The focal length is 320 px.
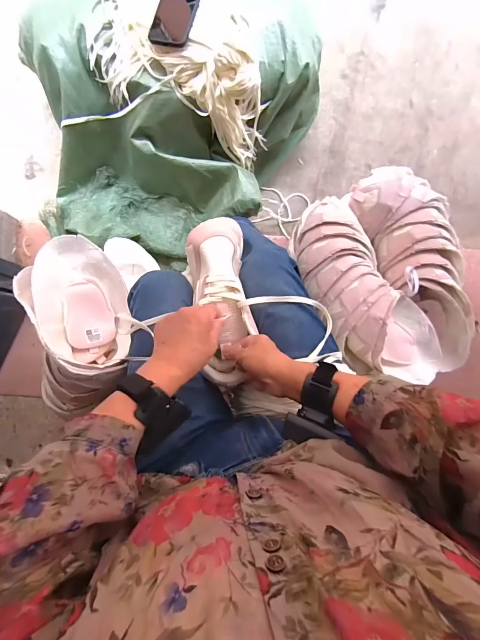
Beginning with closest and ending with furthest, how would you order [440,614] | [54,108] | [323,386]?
[440,614] → [323,386] → [54,108]

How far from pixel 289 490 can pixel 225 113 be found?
0.740 m

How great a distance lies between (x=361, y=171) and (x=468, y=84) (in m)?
0.501

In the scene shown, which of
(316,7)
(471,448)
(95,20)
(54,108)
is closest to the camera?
(471,448)

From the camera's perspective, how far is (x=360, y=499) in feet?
0.782

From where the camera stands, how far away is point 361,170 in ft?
3.225

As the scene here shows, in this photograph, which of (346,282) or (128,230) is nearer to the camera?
(346,282)

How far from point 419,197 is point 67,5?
851mm

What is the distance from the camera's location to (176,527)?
0.775ft

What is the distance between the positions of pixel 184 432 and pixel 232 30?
2.616 ft

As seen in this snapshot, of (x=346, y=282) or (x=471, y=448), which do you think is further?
(x=346, y=282)

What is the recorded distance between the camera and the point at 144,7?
2.083 ft

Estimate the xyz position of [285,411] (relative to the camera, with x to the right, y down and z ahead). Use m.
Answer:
(0.061, 0.127, 0.453)

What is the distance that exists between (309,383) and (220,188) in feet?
2.029

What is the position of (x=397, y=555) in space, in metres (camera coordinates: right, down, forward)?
(0.089, 0.134, 0.192)

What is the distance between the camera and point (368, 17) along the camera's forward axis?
3.511ft

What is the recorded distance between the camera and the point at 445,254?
74.3cm

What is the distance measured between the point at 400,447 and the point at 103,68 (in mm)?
885

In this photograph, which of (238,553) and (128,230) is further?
(128,230)

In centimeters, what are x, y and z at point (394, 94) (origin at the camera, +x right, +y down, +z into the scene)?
(49.8, -73.4, 105.7)

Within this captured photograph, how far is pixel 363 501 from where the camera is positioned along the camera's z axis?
0.235m

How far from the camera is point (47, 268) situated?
509 mm

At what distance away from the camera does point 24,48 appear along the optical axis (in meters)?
0.722
